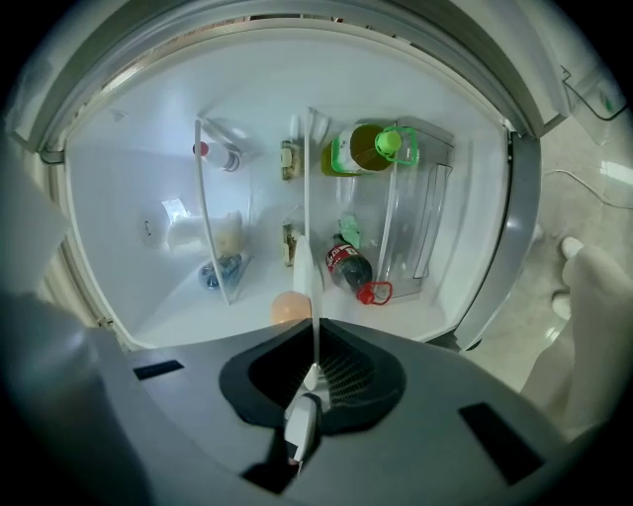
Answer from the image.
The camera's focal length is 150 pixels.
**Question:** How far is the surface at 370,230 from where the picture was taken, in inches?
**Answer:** 18.4 inches

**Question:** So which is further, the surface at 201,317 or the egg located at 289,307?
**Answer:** the surface at 201,317

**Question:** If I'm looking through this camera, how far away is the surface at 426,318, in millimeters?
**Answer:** 284 millimeters

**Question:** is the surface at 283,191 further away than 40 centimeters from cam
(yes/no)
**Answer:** yes

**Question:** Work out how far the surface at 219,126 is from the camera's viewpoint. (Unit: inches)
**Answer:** 8.7 inches

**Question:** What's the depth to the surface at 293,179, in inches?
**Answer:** 15.6 inches

